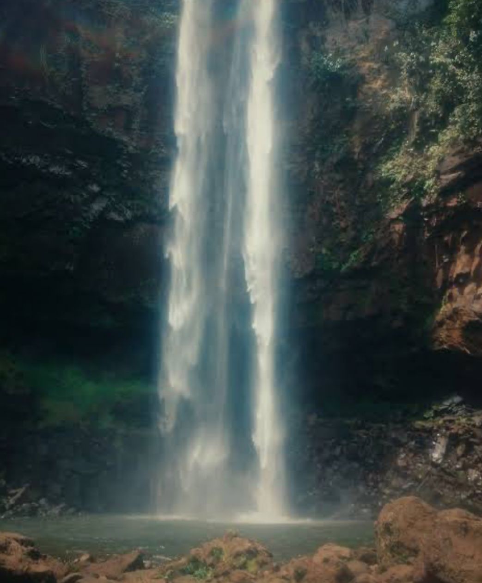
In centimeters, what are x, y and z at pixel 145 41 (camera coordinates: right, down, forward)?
(-374, -976, 2367)

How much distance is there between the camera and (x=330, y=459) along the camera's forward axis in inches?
797

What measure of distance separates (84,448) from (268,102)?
15.0 meters

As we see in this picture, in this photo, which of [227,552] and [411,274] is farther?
[411,274]

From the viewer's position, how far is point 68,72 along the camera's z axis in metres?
21.8

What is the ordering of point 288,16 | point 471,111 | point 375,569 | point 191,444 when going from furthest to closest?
1. point 288,16
2. point 191,444
3. point 471,111
4. point 375,569

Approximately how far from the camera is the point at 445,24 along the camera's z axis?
20625mm

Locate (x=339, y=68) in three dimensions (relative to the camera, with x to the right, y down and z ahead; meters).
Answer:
(3.75, -8.43, 22.91)

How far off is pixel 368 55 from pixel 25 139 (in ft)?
42.7

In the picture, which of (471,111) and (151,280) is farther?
(151,280)

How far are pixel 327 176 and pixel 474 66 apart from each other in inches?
240

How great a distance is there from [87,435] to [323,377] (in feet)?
28.2

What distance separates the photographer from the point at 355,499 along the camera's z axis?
1894 centimetres

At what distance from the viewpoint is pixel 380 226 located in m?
20.3

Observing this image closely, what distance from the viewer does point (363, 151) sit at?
2158cm

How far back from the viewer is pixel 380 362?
21062 millimetres

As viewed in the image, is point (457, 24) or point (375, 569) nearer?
point (375, 569)

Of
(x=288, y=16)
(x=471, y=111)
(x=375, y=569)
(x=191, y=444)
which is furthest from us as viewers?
(x=288, y=16)

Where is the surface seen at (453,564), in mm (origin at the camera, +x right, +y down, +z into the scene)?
(2524, 3241, 7195)

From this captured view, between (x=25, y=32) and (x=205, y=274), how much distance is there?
10.8 m

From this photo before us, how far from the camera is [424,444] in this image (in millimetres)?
19078

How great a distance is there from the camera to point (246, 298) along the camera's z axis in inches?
893

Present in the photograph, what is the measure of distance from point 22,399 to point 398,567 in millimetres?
16399
